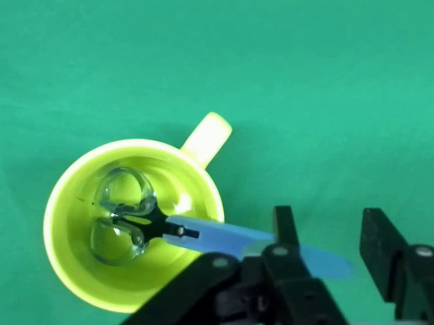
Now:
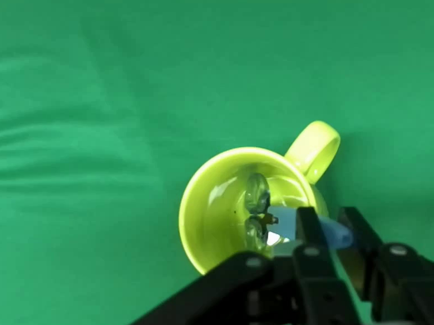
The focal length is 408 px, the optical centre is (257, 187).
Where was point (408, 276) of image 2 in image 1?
on the gripper
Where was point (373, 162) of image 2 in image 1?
[251, 159]
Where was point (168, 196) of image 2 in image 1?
[4, 174]
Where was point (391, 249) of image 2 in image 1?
on the gripper
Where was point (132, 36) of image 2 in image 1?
out of view
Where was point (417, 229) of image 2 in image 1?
hidden
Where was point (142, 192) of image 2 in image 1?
out of view
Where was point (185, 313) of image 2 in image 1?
on the gripper
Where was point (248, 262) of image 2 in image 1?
on the gripper
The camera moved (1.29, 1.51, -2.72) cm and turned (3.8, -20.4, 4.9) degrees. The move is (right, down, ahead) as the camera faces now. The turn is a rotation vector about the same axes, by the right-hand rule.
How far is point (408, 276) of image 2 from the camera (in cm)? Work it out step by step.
In image 1: it moves with the camera, so can't triangulate
Estimated depth ≈ 11.0 cm
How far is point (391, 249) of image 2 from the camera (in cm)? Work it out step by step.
In image 1: it moves with the camera, so can't triangulate
Estimated depth ≈ 12.8 cm
